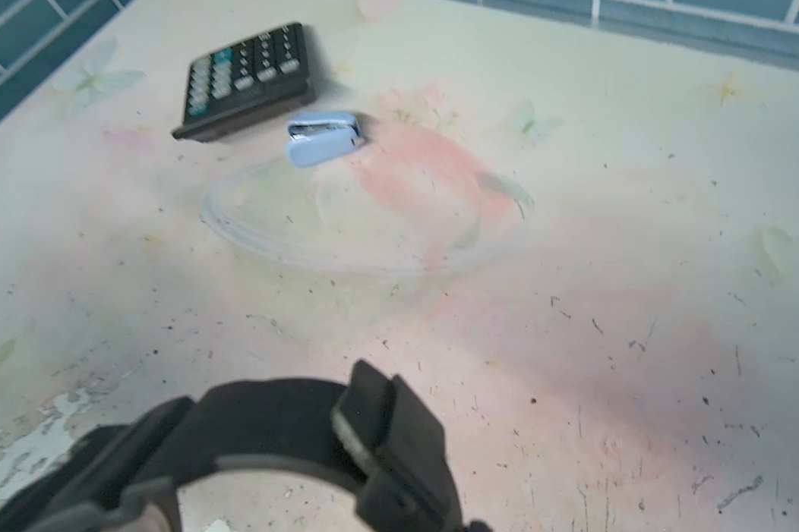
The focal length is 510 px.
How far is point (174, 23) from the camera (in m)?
0.589
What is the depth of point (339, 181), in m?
0.421
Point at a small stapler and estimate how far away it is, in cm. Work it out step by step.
Pixel: (324, 135)
Edge pixels: (286, 146), (357, 123)
Apparent span = sqrt((357 - 286)^2 + (146 - 123)^2) = 75 px
Actual span: about 6.1 cm
Depth = focal length * actual span / apparent span = 510 * 6.1 / 75 = 41.5 cm
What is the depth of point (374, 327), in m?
0.349
